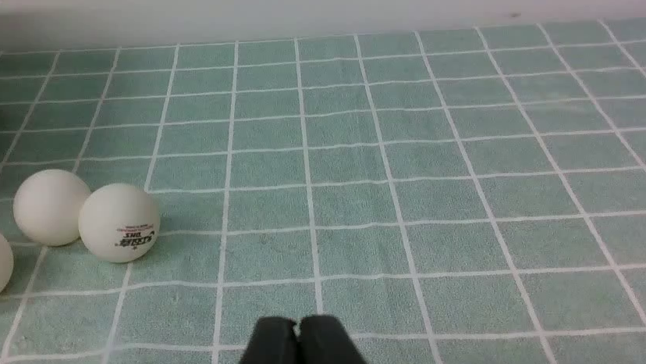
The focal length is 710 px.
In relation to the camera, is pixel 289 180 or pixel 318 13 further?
pixel 318 13

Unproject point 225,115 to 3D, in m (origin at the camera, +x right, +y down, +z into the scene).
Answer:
(-0.069, -0.047, 0.495)

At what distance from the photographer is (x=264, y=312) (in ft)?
1.118

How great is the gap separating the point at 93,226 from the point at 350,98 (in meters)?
0.227

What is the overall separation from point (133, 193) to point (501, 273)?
0.627 ft

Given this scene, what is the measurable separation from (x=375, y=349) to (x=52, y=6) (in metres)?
0.420

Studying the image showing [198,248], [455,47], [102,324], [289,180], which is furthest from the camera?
[455,47]

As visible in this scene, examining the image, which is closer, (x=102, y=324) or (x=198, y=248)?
(x=102, y=324)

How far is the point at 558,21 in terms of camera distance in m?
0.604

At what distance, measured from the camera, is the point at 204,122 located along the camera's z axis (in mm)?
490

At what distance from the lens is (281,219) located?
15.68 inches

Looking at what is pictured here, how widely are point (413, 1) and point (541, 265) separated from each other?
300 millimetres

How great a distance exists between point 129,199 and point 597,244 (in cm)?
24.2

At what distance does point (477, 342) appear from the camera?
323mm

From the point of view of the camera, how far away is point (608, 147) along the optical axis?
0.450 meters

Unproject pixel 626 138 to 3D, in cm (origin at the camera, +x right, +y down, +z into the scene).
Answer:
(18.8, -2.7, 45.6)

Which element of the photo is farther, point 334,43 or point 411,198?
point 334,43

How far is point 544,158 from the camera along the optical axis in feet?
1.446

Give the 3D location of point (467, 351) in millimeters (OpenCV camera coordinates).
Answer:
(64, 75, 319)

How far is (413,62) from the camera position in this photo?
55.3cm

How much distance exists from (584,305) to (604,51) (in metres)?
0.280

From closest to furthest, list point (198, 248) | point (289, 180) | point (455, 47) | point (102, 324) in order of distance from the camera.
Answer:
point (102, 324)
point (198, 248)
point (289, 180)
point (455, 47)

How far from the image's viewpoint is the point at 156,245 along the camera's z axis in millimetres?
379
